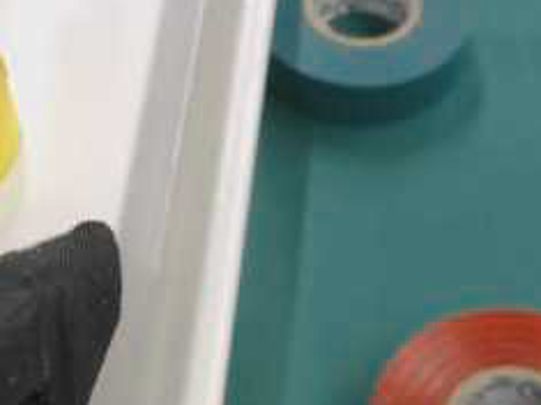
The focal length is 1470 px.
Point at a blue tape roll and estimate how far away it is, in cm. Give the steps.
Location: (344, 74)
Endpoints: (298, 6), (458, 71)
Apparent size = √((458 − 298)² + (71 − 6)²) = 173 px
Physical size ≈ 5.5 cm
Distance = focal length × physical size / apparent size = 1470 × 5.5 / 173 = 46.7 cm
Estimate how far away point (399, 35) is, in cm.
46.0
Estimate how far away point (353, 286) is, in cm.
42.2
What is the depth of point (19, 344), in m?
0.134
